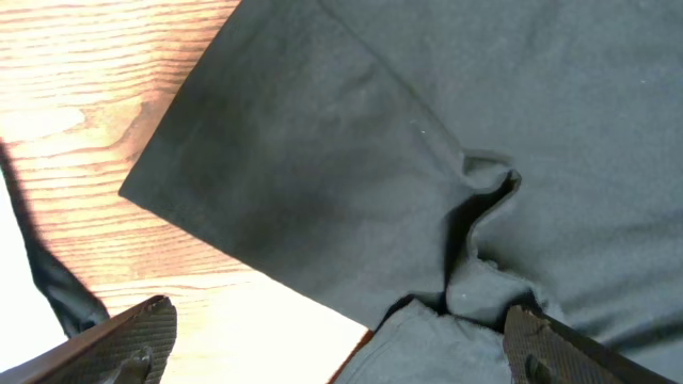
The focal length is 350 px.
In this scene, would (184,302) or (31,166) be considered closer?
(31,166)

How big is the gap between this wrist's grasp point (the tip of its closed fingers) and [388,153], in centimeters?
14.7

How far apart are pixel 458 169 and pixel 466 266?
0.210ft

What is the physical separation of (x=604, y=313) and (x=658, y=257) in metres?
0.061

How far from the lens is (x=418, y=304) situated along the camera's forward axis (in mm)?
263

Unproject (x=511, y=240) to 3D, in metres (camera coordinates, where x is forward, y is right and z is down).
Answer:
(0.251, 0.123, 0.035)

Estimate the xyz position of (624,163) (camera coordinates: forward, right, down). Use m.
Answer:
(0.239, 0.197, -0.020)

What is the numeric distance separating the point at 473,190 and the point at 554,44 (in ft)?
0.331

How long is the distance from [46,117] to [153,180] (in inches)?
2.68

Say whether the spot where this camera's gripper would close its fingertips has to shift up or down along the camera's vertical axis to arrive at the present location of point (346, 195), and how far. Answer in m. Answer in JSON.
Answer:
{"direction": "up", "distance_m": 0.032}

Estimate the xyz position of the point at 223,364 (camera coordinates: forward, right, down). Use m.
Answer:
(0.284, -0.098, 0.141)

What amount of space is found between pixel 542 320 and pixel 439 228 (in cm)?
17.1

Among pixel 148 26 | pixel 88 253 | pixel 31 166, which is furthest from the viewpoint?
pixel 88 253

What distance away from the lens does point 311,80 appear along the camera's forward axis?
20.6cm

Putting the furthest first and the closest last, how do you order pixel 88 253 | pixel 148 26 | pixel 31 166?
pixel 88 253 → pixel 31 166 → pixel 148 26

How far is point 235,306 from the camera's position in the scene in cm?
26.3

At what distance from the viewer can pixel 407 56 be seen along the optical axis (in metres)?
0.205

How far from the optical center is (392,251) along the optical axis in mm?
252

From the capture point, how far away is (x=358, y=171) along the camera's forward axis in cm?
22.9

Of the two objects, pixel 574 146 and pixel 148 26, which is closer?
pixel 148 26

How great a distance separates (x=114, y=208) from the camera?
228mm

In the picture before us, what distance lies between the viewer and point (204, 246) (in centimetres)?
24.3

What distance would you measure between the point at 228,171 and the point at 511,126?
7.31 inches

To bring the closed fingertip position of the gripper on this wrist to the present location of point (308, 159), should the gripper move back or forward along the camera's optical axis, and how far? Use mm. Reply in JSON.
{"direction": "forward", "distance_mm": 129}

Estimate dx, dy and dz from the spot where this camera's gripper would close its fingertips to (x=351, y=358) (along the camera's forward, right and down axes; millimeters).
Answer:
(194, 8, 106)

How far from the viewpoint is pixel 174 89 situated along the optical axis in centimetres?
20.4
